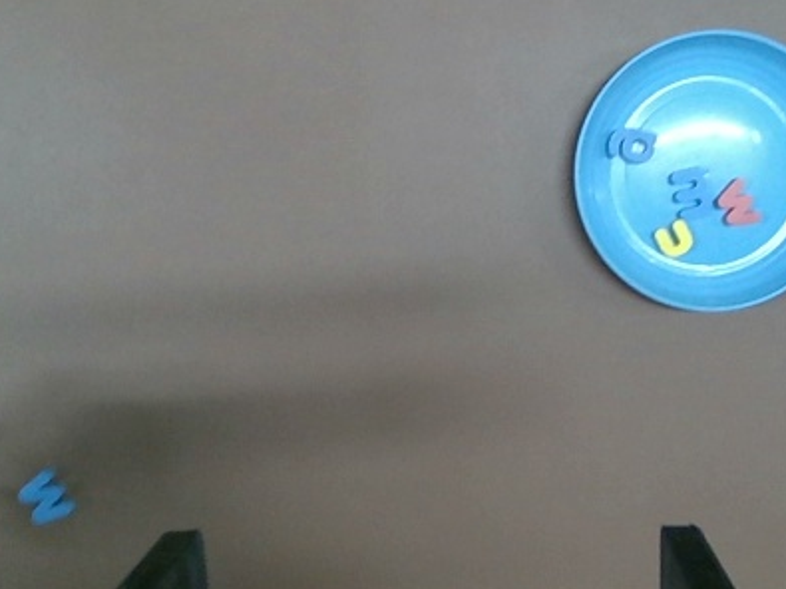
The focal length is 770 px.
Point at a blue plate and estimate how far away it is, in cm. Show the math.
Pixel: (713, 156)
Opposite edges: (715, 30), (715, 309)
Span in pixels = 309 - 30 = 279 px
Real span: about 19.5 cm
Distance from the camera = focal length * real span / span in pixels = 770 * 19.5 / 279 = 53.8 cm
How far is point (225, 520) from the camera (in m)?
0.60
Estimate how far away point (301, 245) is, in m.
0.58
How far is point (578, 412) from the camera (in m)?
0.58
